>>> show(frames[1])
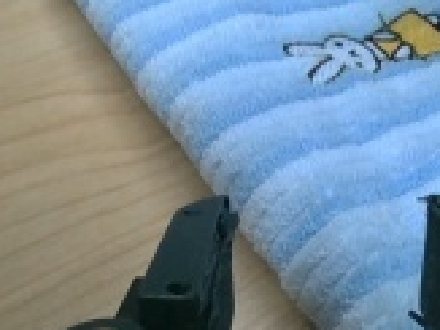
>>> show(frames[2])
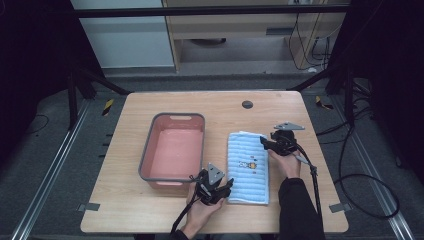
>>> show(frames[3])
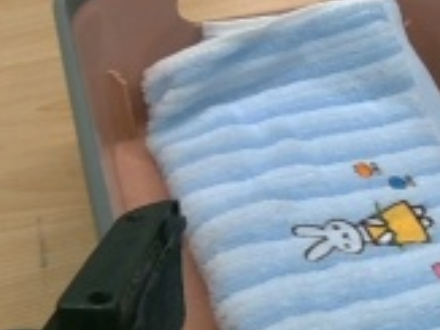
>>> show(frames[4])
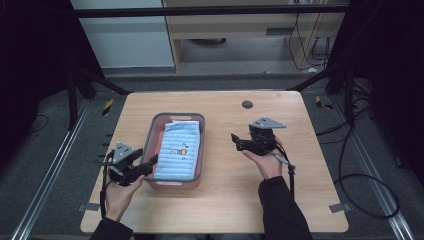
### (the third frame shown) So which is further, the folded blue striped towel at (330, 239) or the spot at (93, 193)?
The folded blue striped towel at (330, 239) lies farther out.

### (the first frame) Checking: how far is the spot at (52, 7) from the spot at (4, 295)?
I get 113 millimeters.

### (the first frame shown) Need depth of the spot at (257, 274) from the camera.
Roughly 145 millimeters from the viewpoint.

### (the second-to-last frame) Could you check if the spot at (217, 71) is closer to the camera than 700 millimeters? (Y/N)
Y

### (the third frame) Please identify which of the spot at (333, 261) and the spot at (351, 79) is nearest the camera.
The spot at (333, 261), it seems.

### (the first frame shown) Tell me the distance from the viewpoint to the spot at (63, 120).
I'd say 180 millimeters.

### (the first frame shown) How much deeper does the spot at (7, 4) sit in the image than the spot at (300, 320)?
By about 78 millimeters.

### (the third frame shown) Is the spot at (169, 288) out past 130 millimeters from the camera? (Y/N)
N

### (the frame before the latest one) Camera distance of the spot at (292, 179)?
Roughly 255 millimeters from the viewpoint.

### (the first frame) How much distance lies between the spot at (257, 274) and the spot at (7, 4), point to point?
About 138 millimeters.

